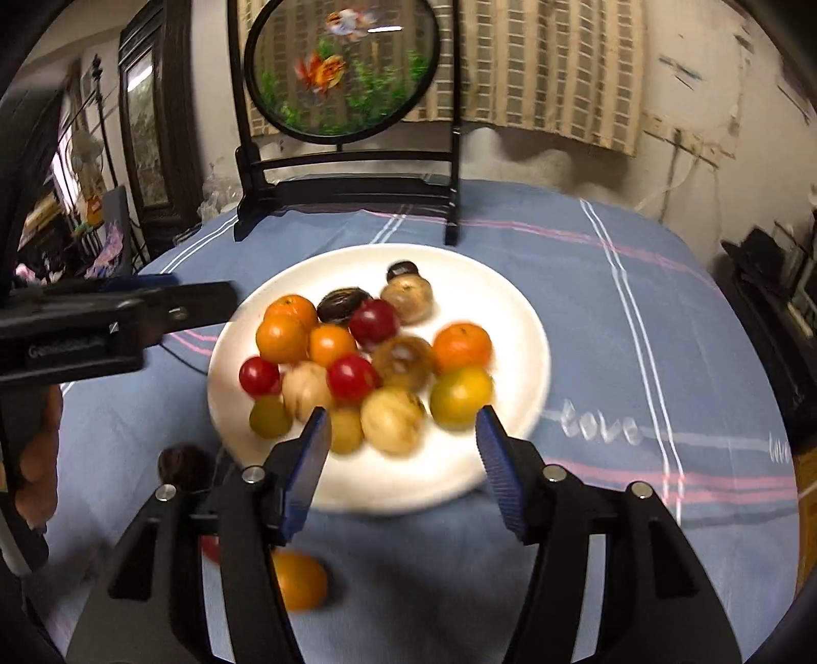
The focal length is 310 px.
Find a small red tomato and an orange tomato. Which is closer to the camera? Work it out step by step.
Small red tomato: pixel (350, 377), depth ~ 17.8 cm
Orange tomato: pixel (330, 342), depth ~ 21.4 cm
Depths: 17.8 < 21.4
Answer: small red tomato
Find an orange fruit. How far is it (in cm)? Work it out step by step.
Pixel: (282, 339)
Endpoints: (281, 314), (281, 363)
Size in pixels = 363 - 314 = 49 px
True size ~ 3.3 cm
Depth = focal length * true size / size in pixels = 310 * 3.3 / 49 = 20.9 cm
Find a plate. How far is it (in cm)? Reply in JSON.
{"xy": [364, 480], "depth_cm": 17.2}
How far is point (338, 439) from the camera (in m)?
0.176
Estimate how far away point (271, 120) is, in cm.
37.0
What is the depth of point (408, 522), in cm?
15.6
